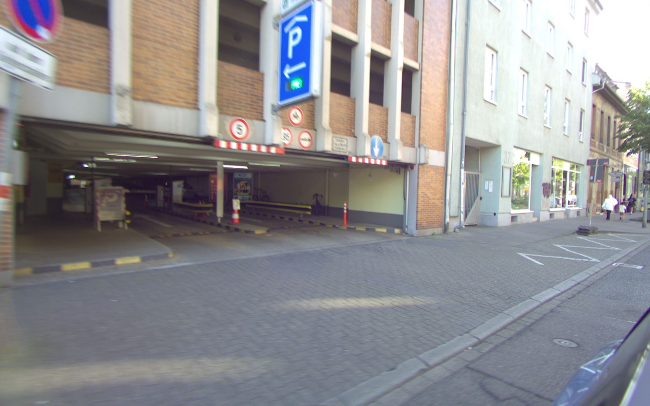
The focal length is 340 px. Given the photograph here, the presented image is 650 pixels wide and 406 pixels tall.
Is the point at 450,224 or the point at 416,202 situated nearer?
the point at 416,202

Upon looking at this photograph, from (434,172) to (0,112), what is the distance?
9886mm

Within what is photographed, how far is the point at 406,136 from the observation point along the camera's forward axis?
9800 millimetres

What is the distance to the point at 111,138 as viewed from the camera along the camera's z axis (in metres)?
7.01

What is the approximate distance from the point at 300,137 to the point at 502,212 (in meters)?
10.2

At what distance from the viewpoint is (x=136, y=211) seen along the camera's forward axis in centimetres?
1467

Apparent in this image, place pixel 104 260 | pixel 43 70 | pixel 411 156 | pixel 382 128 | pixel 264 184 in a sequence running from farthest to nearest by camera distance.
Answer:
pixel 264 184, pixel 411 156, pixel 382 128, pixel 104 260, pixel 43 70

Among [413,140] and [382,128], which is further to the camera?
[413,140]

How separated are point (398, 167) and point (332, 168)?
454 cm

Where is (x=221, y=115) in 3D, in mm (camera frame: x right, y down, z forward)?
(-1809, -1473, 6116)

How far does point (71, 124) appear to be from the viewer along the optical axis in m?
4.95

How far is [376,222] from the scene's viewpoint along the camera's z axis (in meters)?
11.6

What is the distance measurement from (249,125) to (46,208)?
11655 mm

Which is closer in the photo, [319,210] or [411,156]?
[411,156]

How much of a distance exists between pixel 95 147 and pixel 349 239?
7.41 m

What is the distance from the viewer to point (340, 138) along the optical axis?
7995 mm

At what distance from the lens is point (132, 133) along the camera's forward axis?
216 inches

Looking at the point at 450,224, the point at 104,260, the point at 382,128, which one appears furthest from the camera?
the point at 450,224

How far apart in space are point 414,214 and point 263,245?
5.01 metres

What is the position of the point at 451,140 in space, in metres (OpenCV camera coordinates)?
(4.22, -1.82, 10.84)

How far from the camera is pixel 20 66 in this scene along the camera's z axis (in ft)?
8.75

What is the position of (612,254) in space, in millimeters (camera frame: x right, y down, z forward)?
(7762, 1418, 8945)

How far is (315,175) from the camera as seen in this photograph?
16142 millimetres
